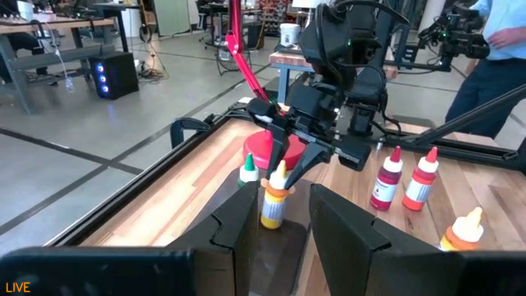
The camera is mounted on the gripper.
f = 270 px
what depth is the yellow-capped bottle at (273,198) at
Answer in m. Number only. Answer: 0.39
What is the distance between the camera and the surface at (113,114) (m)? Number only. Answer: 3.03
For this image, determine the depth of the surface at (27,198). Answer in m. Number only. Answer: 1.76
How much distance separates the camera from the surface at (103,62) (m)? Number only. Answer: 3.18
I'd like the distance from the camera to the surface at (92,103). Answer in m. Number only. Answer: 3.26
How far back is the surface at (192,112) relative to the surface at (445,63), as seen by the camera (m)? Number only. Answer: 1.54
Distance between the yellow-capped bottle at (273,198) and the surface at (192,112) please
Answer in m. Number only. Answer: 2.95
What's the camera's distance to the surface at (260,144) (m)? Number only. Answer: 0.62
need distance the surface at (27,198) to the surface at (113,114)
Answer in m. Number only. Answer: 1.47
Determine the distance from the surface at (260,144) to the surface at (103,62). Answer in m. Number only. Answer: 3.37
